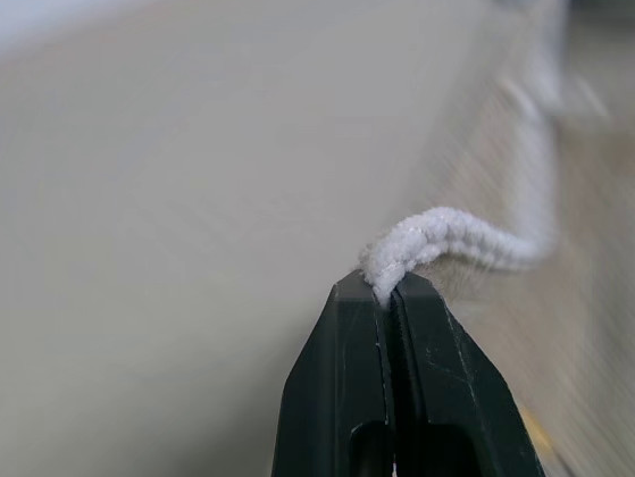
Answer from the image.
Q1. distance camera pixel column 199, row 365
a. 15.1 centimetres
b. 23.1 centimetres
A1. a. 15.1 centimetres

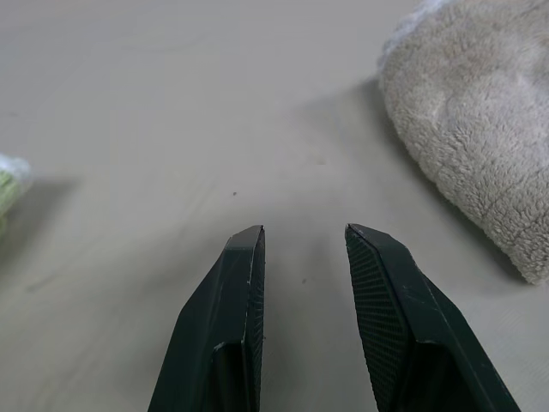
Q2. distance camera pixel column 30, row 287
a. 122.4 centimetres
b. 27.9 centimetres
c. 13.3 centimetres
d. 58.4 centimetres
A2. c. 13.3 centimetres

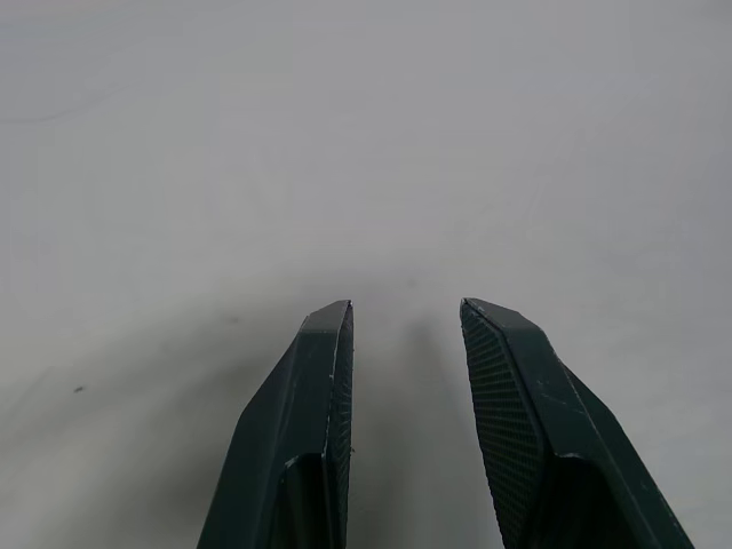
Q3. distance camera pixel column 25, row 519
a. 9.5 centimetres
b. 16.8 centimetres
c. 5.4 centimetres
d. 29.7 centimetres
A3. a. 9.5 centimetres

